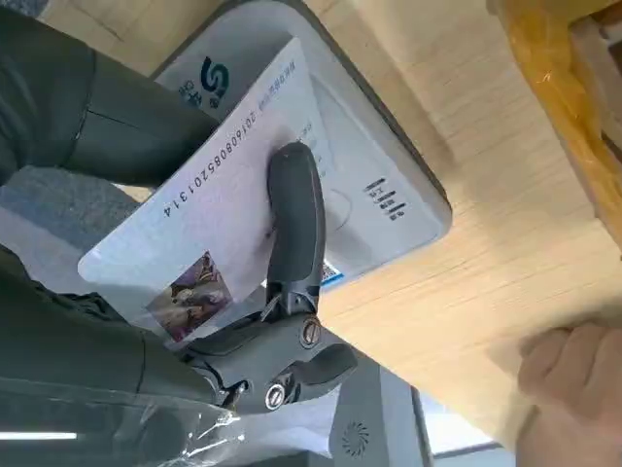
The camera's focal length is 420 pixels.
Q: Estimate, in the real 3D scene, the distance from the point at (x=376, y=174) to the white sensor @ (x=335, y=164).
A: 1.7 cm
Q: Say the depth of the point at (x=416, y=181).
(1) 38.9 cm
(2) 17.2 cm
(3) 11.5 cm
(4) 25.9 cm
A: (2)
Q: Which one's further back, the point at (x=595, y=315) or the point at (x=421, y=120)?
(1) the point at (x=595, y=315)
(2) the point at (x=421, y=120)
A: (1)
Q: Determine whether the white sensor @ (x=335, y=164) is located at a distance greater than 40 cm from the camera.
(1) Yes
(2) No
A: (2)
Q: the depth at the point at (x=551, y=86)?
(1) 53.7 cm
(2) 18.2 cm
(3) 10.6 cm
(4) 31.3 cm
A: (3)
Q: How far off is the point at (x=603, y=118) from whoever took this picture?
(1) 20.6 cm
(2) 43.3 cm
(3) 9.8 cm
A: (3)
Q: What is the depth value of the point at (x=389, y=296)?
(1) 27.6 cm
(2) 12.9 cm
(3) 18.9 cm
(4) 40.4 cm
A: (1)
